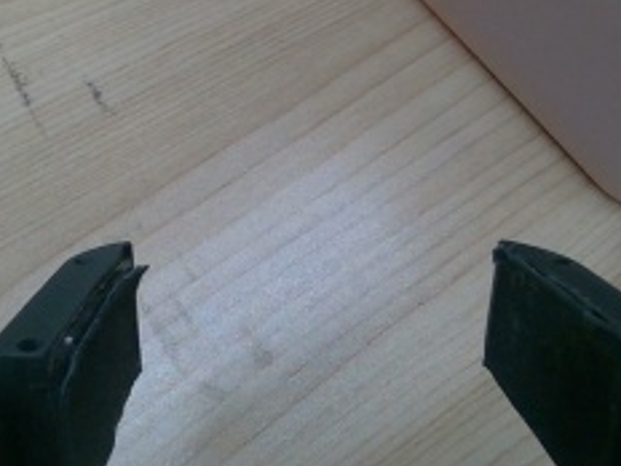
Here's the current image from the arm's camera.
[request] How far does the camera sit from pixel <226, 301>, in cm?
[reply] about 16.5cm
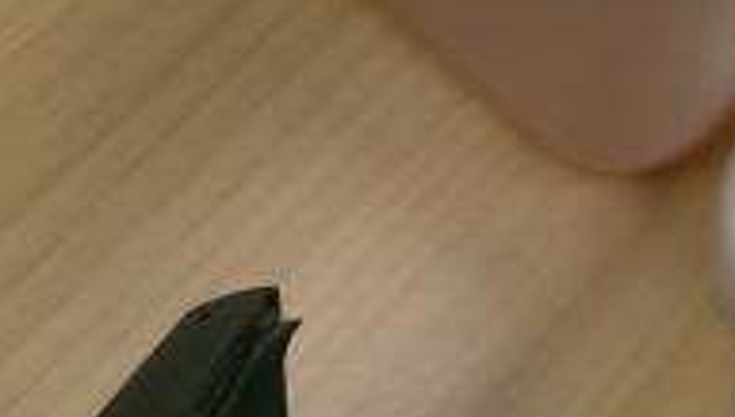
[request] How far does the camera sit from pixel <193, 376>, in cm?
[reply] about 8.1cm
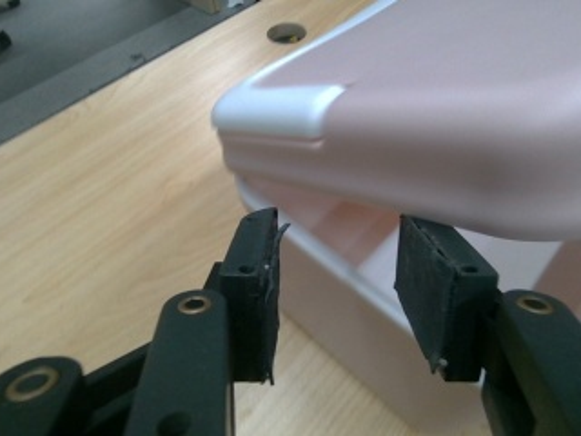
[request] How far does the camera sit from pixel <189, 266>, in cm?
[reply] about 30.4cm
